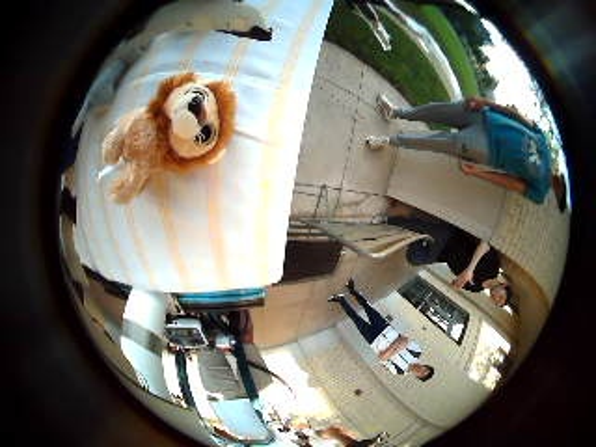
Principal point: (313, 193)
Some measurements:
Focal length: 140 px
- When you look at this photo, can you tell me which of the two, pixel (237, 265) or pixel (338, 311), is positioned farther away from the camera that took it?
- pixel (338, 311)
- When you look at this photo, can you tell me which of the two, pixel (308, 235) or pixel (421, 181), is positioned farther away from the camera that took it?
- pixel (421, 181)
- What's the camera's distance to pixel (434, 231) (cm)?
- 101.9 centimeters
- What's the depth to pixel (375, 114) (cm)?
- 108.0 centimeters
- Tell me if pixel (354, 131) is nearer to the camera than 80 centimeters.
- no
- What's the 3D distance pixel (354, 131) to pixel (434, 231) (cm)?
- 117.3 centimeters
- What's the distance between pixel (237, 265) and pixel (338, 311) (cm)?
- 277.0 centimeters
